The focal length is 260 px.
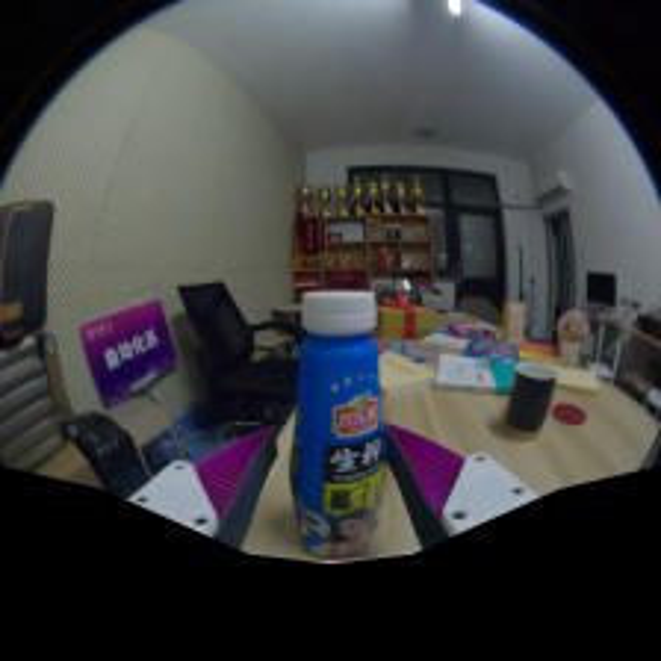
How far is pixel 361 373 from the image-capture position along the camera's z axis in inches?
5.04

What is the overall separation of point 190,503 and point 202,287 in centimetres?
147.4

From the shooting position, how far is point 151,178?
986mm

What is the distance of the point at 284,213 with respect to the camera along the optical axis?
9.304 ft

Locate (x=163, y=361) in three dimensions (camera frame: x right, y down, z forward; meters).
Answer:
(-0.938, 0.181, 1.206)

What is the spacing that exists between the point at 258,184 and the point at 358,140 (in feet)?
5.590

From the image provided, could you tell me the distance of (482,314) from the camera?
2.672m

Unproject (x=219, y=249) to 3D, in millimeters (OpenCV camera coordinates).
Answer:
(-851, -604, 1760)

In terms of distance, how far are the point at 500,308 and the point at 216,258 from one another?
362.7 centimetres

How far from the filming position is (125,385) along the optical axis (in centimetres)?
91.6

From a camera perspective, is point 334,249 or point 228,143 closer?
point 228,143

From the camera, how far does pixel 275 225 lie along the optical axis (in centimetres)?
262.9

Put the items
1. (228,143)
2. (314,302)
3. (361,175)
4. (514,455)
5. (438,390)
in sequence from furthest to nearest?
(361,175) > (228,143) > (438,390) > (514,455) > (314,302)

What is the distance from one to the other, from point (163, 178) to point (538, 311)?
4.650 metres

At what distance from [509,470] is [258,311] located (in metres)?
2.403

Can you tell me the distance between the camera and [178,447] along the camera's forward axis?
1.021 m

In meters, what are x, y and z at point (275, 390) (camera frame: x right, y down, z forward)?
(-0.270, 0.297, 1.196)

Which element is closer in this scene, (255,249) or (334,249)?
(255,249)

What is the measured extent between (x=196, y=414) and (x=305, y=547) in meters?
1.681

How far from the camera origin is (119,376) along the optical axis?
88.4cm

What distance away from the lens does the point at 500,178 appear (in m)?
2.689

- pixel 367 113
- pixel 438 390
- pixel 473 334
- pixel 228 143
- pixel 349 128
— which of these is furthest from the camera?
pixel 349 128

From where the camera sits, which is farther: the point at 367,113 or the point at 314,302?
the point at 367,113
